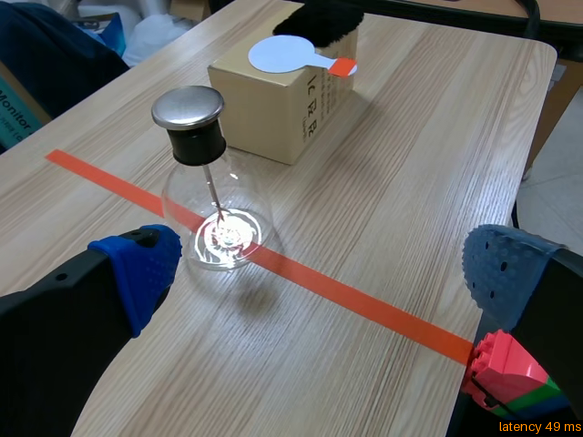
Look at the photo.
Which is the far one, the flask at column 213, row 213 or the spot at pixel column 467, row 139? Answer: The spot at pixel column 467, row 139 is further.
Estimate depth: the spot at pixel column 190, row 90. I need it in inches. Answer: Approximately 9.8 in.
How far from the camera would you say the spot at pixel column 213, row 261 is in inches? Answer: It's 12.9 in away.
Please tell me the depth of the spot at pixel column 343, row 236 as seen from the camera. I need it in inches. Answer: It's roughly 13.9 in from the lens.
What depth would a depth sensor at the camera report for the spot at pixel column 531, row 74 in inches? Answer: It's 19.6 in away.
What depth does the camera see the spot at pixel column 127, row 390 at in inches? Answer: Somewhere near 11.0 in.
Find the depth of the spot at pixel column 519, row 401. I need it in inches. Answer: It's roughly 9.8 in from the lens.
